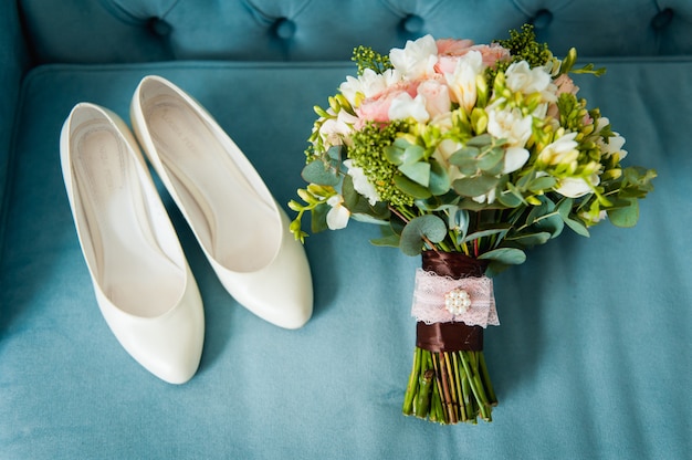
What's the minimum gripper opening that fits around the wedding bouquet at x=464, y=185? Round it.

Approximately 27 cm.

For a two-finger grasp, how wide is the burgundy ribbon wrap at x=450, y=330? Round it.

I'd put it at 5 cm.

Does the white high heel shoe at x=130, y=244 have a width larger than 12 cm? Reply YES or NO.

NO

